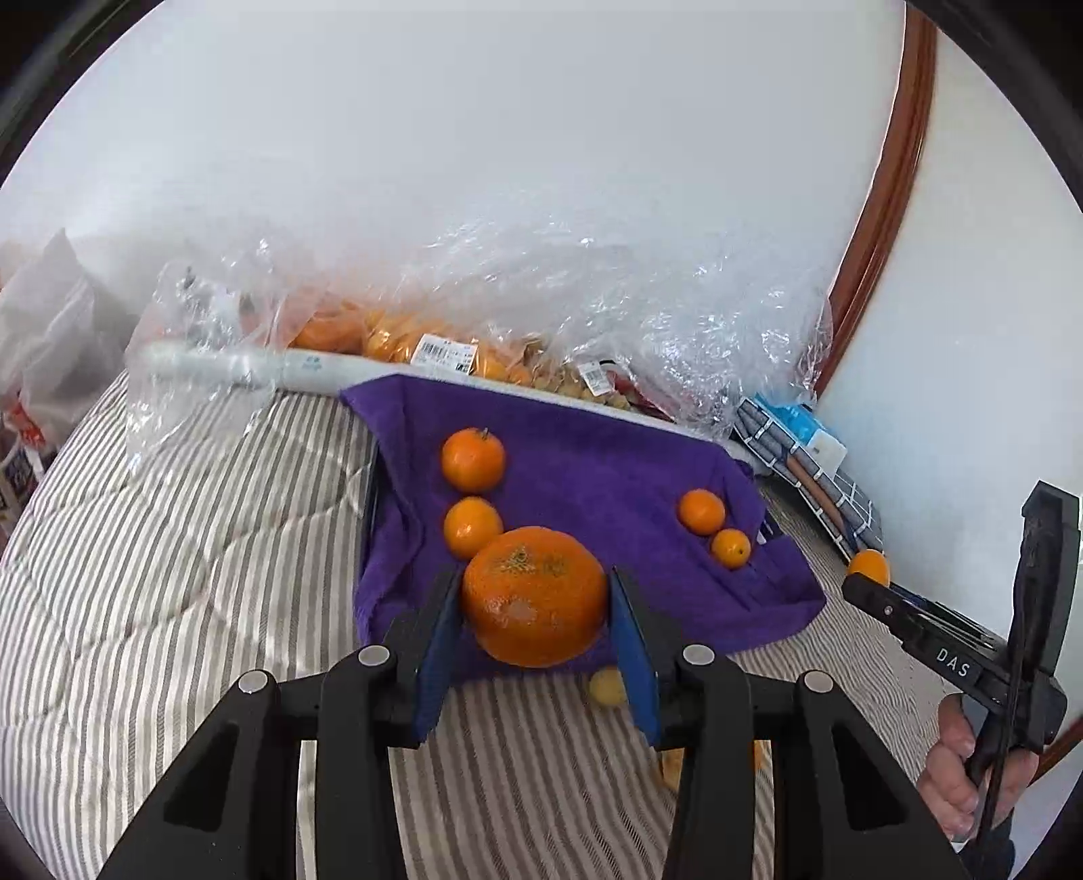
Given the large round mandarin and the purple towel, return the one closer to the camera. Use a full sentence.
Between the large round mandarin and the purple towel, the one closer to the camera is the large round mandarin.
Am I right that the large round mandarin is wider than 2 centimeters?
Yes.
